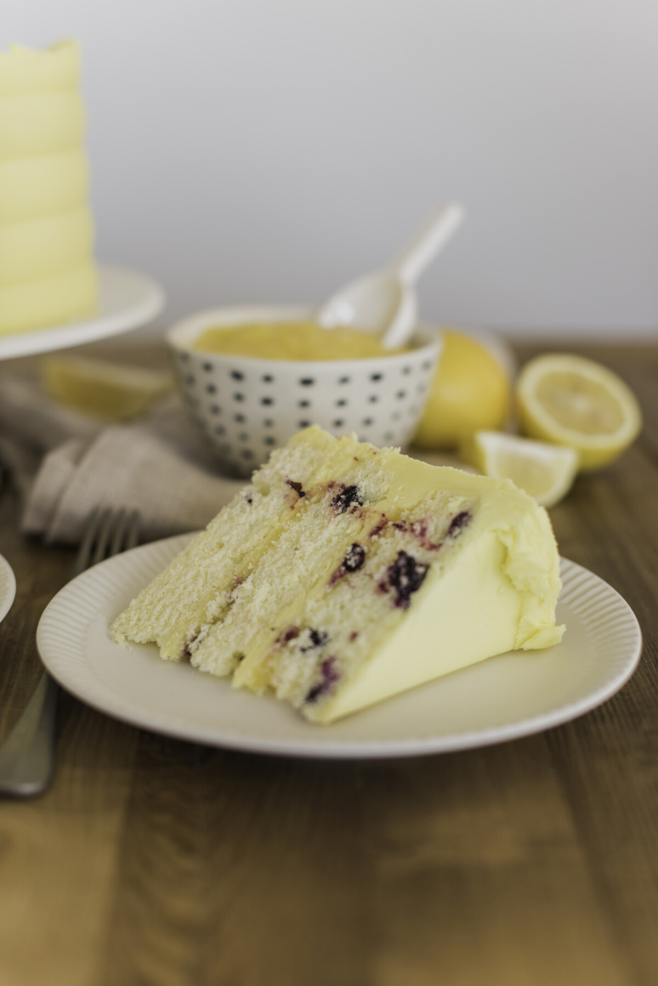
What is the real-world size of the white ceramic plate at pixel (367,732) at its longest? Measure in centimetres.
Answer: approx. 18.4cm
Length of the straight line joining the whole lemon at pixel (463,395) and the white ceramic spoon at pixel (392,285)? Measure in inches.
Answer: approx. 2.5in
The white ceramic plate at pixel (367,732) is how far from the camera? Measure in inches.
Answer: approx. 16.5in
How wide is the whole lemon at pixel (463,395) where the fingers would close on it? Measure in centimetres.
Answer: approx. 5.4cm
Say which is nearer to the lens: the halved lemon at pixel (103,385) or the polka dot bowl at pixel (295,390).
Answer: the polka dot bowl
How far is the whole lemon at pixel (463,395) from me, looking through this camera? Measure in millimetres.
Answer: approx. 670mm
